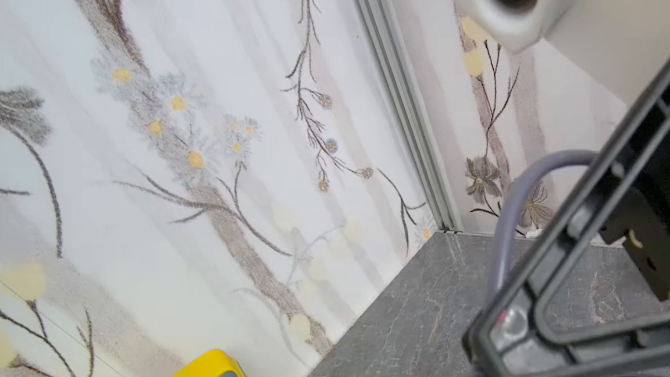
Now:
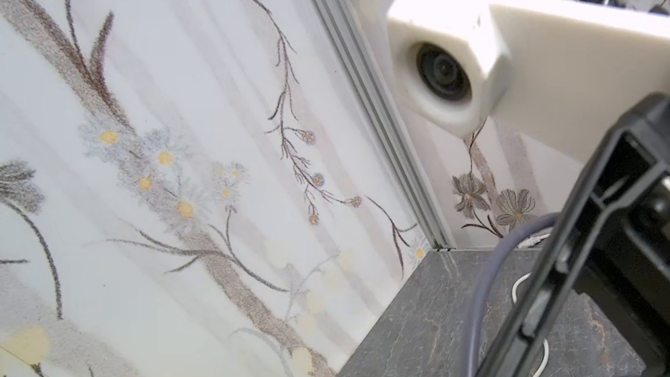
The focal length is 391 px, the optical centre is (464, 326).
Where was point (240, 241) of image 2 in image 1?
[248, 199]
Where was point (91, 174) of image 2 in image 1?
[101, 111]
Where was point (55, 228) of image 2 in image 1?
[60, 163]
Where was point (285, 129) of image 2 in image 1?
[302, 89]
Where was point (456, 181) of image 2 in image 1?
[469, 164]
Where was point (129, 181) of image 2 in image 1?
[140, 123]
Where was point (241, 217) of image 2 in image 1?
[250, 174]
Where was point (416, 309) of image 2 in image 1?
[419, 288]
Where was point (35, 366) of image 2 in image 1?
[31, 303]
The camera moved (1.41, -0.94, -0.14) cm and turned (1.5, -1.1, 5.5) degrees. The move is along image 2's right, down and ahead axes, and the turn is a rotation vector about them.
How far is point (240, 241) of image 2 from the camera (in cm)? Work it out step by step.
Same point in image 1: (248, 199)
Lens distortion: small, but non-square pixels can throw off triangulation
Depth by eye ≈ 59.0 cm
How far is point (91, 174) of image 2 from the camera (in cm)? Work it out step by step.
Same point in image 1: (101, 111)
Lens distortion: small, but non-square pixels can throw off triangulation
Depth by eye ≈ 45.2 cm
